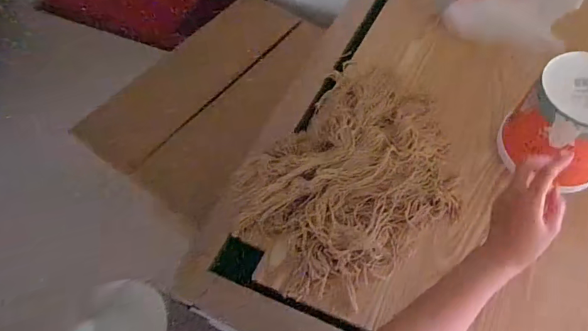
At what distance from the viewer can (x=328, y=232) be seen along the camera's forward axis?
0.574 m

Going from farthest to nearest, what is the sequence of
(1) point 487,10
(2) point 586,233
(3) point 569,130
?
(1) point 487,10
(2) point 586,233
(3) point 569,130

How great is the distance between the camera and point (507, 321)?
1.701 ft

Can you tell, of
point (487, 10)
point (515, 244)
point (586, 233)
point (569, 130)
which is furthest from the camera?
point (487, 10)

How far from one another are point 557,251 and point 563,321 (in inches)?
3.71

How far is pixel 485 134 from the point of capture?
0.669m

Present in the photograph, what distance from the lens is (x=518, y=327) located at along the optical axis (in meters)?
0.512

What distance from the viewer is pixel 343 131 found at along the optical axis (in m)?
0.632

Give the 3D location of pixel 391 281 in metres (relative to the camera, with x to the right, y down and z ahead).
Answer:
(0.135, 0.157, 0.569)

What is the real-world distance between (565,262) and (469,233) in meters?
0.134

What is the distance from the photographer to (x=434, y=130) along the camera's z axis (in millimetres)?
659

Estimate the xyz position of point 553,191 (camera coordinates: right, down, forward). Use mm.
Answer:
(298, 30, 447)

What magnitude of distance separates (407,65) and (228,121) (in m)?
0.333

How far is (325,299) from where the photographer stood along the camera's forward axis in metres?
0.571

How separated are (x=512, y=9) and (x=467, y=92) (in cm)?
18.3

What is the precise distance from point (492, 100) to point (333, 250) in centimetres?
39.4

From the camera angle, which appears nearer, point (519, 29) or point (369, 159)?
point (369, 159)

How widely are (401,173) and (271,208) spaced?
0.191 m

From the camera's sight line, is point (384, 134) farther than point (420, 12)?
No

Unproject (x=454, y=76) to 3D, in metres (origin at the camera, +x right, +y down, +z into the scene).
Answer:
(0.291, -0.161, 0.733)

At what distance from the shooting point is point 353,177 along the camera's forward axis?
0.588 meters

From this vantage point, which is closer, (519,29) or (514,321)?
(514,321)

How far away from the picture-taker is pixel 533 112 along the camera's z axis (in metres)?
0.547
